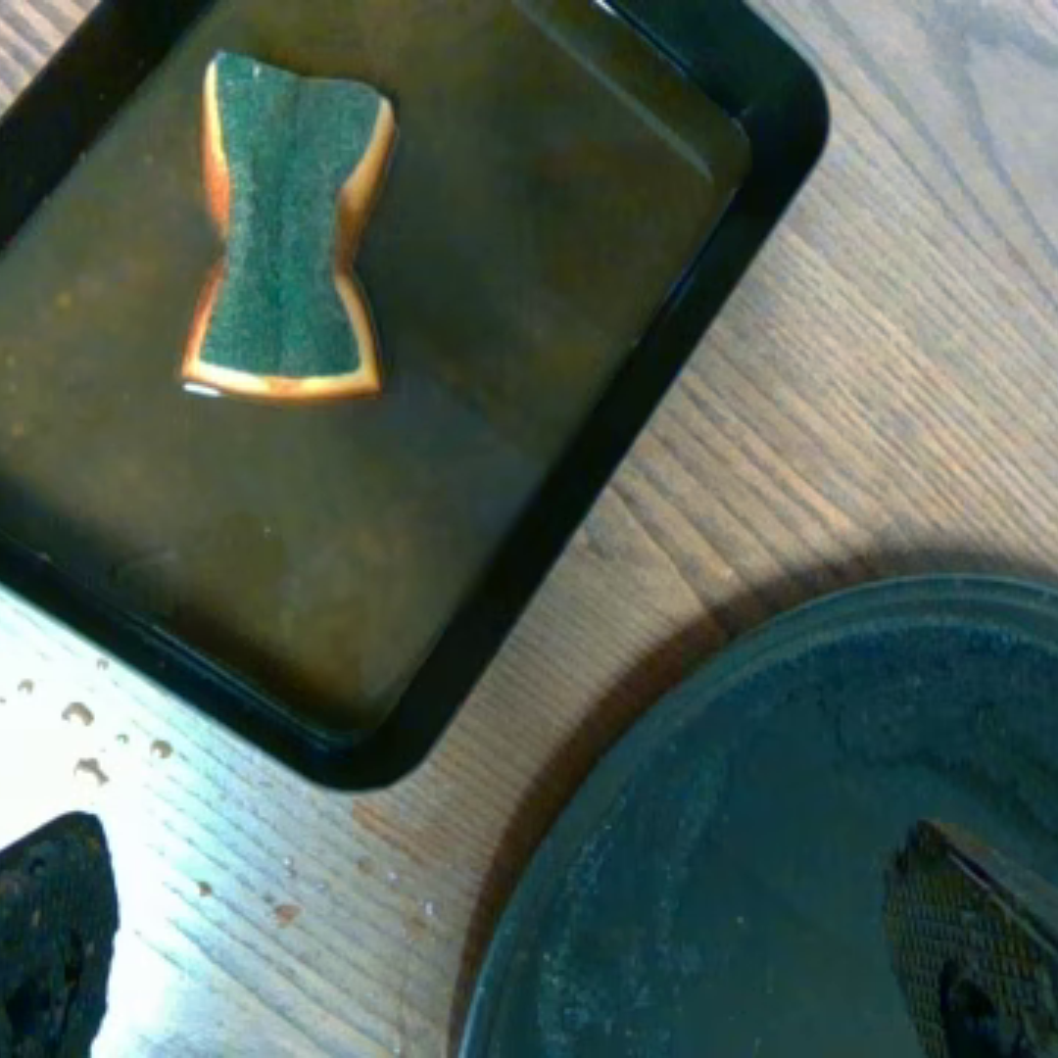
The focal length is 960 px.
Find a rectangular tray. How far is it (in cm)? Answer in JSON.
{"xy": [295, 553], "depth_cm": 29.4}
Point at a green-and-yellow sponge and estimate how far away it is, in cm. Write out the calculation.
Location: (295, 130)
Opposite edges: (278, 396), (305, 77)
Span in the image = √((305 − 278)² + (396 − 77)²) = 320 px
Actual span ≈ 9.2 cm
Depth = focal length × actual span / span in the image = 960 × 9.2 / 320 = 27.6 cm
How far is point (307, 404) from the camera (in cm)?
29.5
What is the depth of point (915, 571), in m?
0.359
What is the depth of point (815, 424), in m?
0.349
